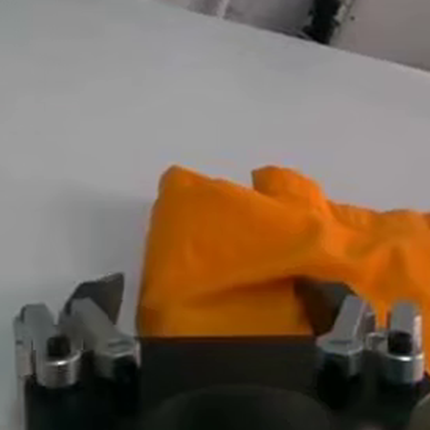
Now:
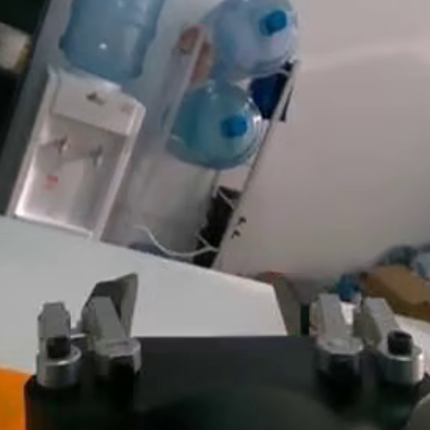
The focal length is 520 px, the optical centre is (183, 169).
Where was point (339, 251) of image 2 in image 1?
out of view
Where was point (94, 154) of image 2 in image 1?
out of view
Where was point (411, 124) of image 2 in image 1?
out of view
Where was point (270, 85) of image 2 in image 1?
out of view
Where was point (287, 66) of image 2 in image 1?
out of view
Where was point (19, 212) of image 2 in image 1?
hidden
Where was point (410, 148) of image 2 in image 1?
out of view
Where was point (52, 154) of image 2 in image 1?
out of view
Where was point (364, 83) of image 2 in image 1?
out of view
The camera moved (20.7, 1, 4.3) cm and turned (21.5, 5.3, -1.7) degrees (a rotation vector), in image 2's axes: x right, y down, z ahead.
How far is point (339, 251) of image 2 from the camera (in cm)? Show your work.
Match in image 1: out of view, so can't triangulate
Depth by eye ≈ 234.5 cm
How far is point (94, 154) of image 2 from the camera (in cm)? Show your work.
Match in image 1: out of view, so can't triangulate
Depth by eye ≈ 153.9 cm
